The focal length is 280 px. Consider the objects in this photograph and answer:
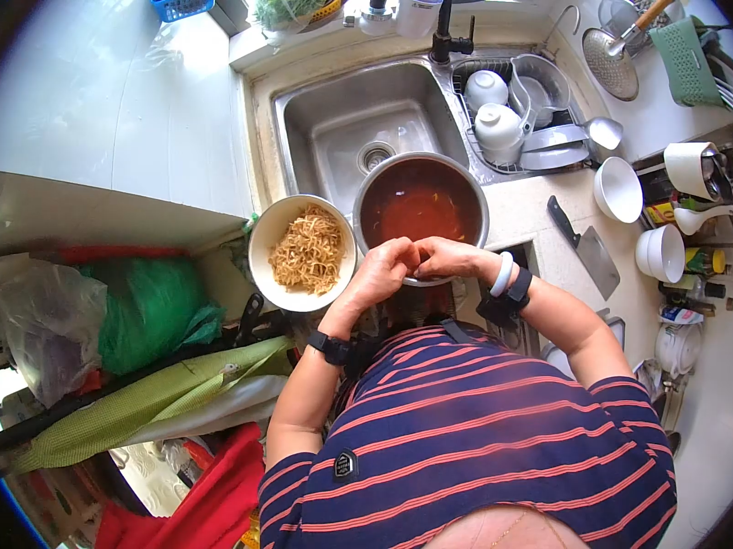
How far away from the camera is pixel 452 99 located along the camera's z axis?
0.525 m

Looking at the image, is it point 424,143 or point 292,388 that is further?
point 424,143

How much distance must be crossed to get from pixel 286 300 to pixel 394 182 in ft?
0.940

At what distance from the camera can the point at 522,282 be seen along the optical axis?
1.142 feet

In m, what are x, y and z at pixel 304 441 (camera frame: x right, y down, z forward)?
(-0.079, 0.209, 0.301)

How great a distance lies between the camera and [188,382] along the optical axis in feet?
1.147

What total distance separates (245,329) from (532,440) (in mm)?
589

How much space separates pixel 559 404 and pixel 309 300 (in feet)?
1.421

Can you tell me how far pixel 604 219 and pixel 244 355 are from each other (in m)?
0.816

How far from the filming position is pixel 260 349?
530 millimetres

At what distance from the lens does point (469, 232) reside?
0.472m

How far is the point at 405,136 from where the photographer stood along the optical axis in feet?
2.416

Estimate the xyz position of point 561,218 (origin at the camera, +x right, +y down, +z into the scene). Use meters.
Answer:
(0.404, -0.116, 0.474)

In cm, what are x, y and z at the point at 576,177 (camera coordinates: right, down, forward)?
(46.8, -21.6, 47.1)

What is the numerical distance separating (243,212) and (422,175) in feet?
1.095

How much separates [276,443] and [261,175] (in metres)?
0.510

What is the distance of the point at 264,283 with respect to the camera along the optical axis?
1.643 feet

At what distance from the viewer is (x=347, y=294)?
0.379 meters

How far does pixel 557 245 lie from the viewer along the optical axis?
491mm
